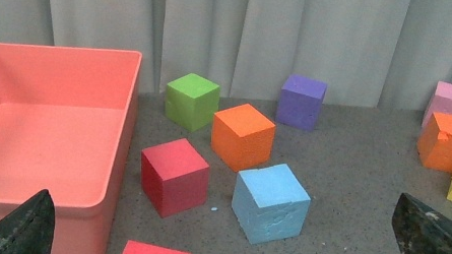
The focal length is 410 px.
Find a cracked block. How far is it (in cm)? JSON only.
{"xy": [270, 202], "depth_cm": 42.2}
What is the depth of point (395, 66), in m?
0.705
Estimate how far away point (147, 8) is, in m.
0.654
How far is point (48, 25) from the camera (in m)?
0.695
